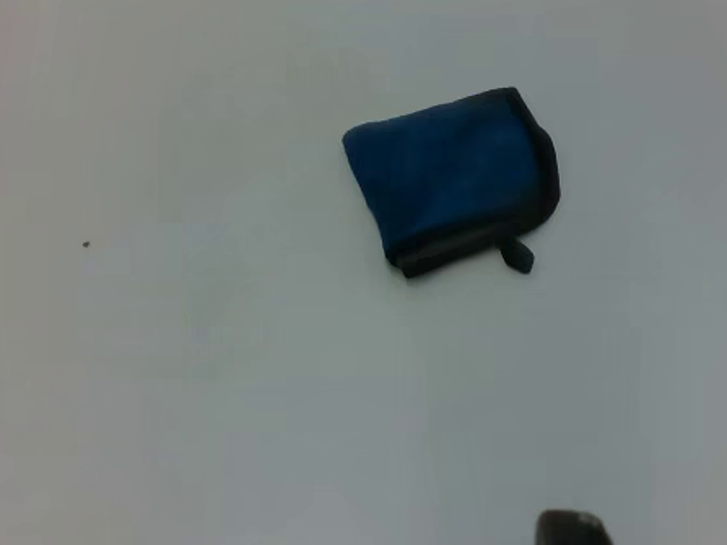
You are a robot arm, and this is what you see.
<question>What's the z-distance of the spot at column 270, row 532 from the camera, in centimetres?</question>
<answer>48.0</answer>
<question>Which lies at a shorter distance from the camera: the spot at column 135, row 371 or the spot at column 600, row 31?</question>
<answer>spot at column 135, row 371</answer>
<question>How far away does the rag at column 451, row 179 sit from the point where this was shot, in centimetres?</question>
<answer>57.2</answer>
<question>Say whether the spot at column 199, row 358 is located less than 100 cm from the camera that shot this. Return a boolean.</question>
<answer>true</answer>
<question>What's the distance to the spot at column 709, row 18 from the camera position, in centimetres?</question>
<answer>65.8</answer>
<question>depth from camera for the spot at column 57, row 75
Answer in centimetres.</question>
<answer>66.4</answer>
